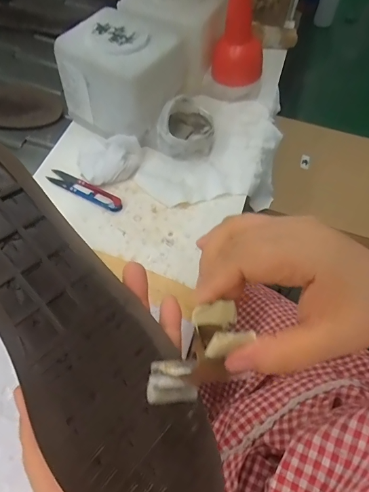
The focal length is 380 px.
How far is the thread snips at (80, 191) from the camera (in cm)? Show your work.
Opposite edges: (47, 176), (120, 210)
Physical size ≈ 9.7 cm
Size in pixels = √((120 − 47)² + (210 − 176)²) = 81 px
Distance from the camera = focal length × physical size / size in pixels = 380 × 9.7 / 81 = 45.5 cm
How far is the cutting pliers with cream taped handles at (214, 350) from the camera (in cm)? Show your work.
Opposite edges: (232, 300), (151, 405)
Physical size ≈ 7.6 cm
Size in pixels = √((232 − 151)² + (405 − 300)²) = 133 px
Distance from the camera = focal length × physical size / size in pixels = 380 × 7.6 / 133 = 21.7 cm
